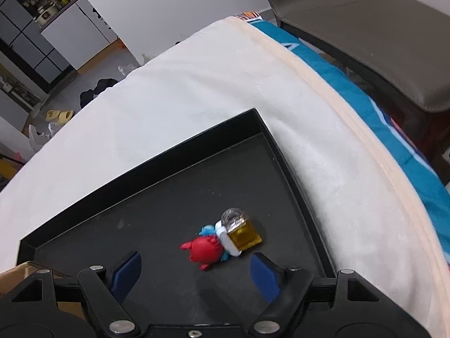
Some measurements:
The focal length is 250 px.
(1) What's the grasp width for the yellow jar, in mm?
Solution: Close to 19 mm.
(2) From the camera, how far is the teal cloth, in mm?
Solution: The depth is 193 mm.
